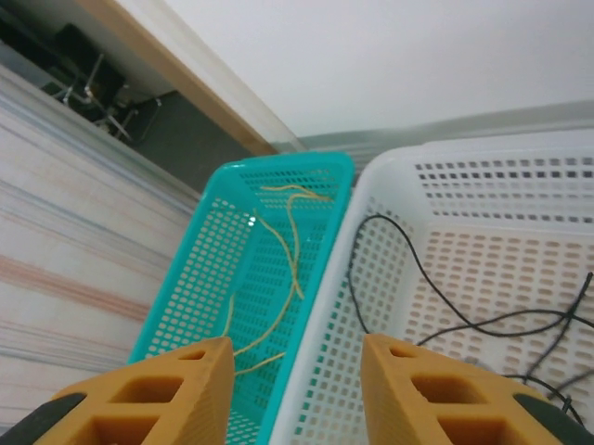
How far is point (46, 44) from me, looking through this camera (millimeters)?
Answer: 3174 mm
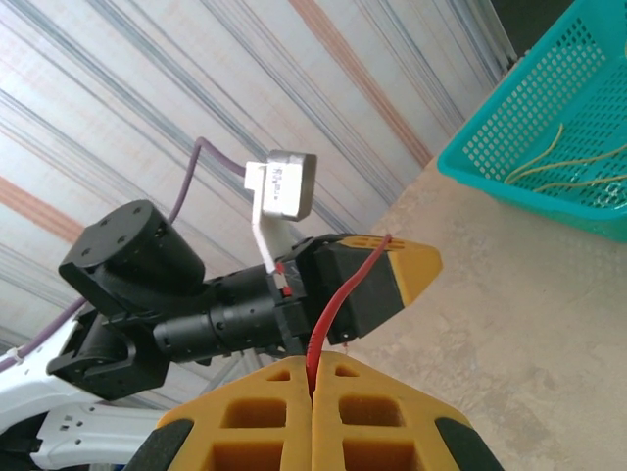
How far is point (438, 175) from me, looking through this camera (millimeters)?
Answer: 698 mm
